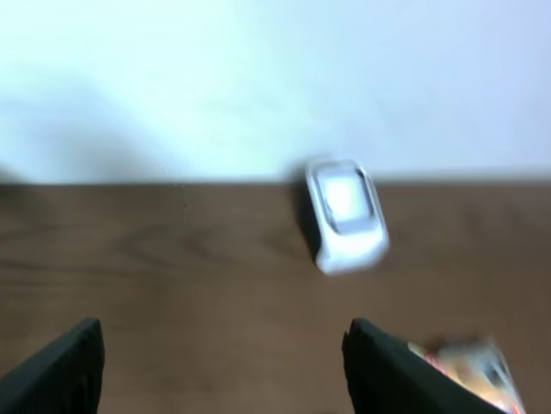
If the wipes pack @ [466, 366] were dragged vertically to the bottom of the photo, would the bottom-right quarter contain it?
Yes.

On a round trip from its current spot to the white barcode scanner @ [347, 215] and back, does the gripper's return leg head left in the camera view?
Yes.

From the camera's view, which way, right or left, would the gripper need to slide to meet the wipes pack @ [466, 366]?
Right.

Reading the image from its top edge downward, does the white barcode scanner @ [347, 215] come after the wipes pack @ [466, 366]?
No.

